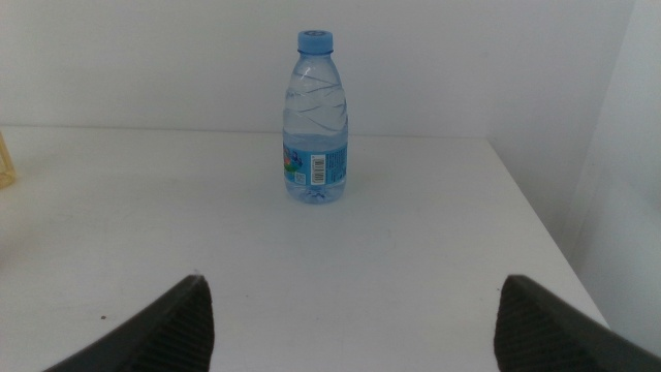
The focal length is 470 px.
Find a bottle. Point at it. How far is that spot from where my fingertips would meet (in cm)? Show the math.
Where the fingertips would meet: at (352, 314), depth ≈ 11.9 cm
Bottle: at (315, 127), depth ≈ 44.3 cm
Ahead = object depth - fingertip depth = 44.3 - 11.9 = 32.4 cm
Right of the fingertips ≈ -1.5 cm
Down from the fingertips ≈ -9.0 cm
Straight-line distance = sqrt(ahead^2 + right^2 + down^2) = sqrt(32.4^2 + (-1.5)^2 + (-9.0)^2) = 33.7 cm
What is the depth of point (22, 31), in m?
0.576
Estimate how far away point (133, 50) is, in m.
0.586
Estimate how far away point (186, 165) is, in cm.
54.8
